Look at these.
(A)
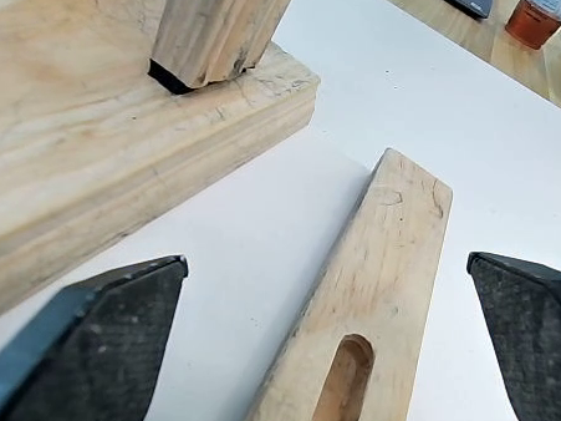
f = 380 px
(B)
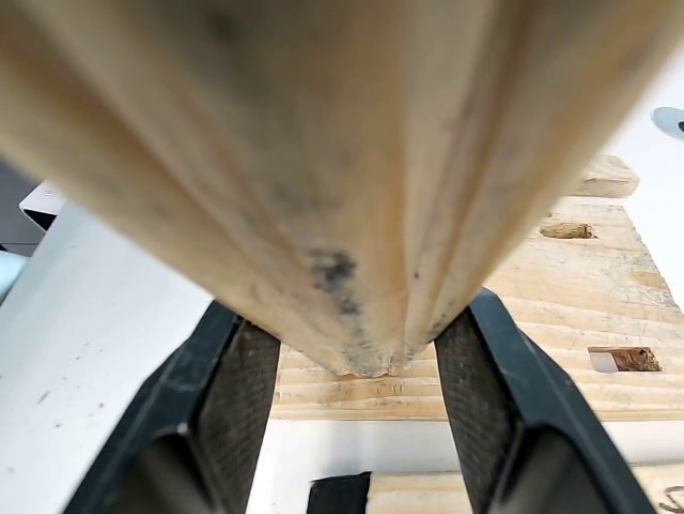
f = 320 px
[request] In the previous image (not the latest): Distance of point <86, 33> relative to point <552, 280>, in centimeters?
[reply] 16.7 centimeters.
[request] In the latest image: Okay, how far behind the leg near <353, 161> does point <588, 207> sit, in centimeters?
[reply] 16.8 centimeters.
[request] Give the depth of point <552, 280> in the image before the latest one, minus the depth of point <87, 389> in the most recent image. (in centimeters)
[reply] -12.1 centimeters.
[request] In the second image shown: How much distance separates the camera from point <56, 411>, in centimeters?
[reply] 17.9 centimeters.
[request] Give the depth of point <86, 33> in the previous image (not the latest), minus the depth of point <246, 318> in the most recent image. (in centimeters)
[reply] 8.5 centimeters.
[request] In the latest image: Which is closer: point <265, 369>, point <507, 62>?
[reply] Point <507, 62>.
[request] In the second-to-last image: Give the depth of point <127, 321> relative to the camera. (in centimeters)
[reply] 7.5 centimeters.
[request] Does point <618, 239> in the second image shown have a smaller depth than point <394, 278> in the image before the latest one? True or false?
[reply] False.
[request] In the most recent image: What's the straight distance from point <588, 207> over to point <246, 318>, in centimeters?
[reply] 23.8 centimeters.
